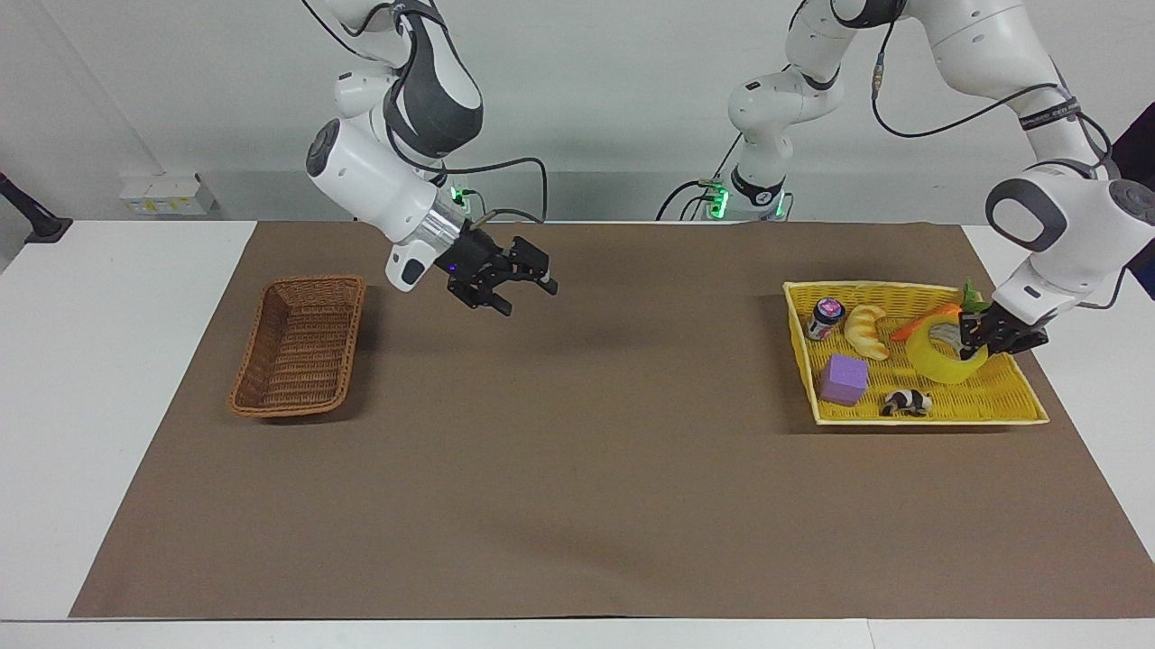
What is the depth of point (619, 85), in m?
1.66
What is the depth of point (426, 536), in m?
0.84
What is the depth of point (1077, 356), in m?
1.06
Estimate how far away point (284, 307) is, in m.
1.07
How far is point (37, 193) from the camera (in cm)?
191.8
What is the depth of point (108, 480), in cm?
88.4
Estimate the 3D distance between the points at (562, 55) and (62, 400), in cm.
138.8
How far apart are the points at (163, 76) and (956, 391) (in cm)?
214.4
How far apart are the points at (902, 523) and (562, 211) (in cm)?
151.0
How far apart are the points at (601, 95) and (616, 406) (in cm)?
110.1
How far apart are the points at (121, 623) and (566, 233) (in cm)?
98.3
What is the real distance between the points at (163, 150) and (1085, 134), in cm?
230.8
